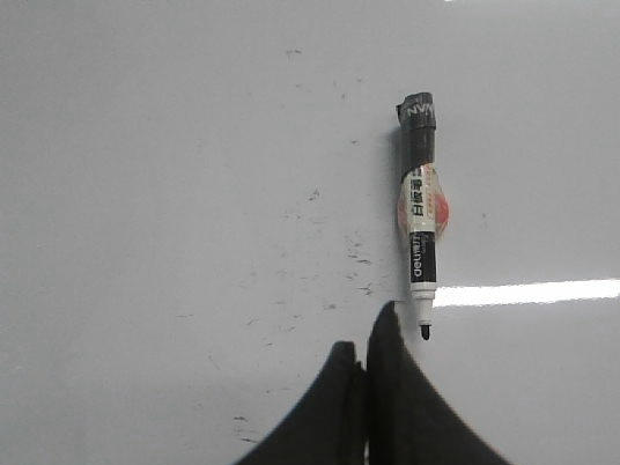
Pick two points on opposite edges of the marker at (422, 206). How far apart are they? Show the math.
Real size ≈ 13.6 cm
Endpoints: (421, 93), (424, 338)
Size in the image = √((424 − 421)² + (338 − 93)²) = 245 px
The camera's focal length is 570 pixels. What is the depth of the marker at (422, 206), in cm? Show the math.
Depth = focal length × real size ÷ size in the image = 570 × 13.6 ÷ 245 = 31.6 cm
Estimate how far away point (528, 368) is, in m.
0.321
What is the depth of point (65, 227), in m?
0.344
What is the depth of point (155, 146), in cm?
34.9
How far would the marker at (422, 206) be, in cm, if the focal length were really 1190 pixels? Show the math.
Depth = focal length × real size ÷ size in the image = 1190 × 13.6 ÷ 245 = 66.1 cm
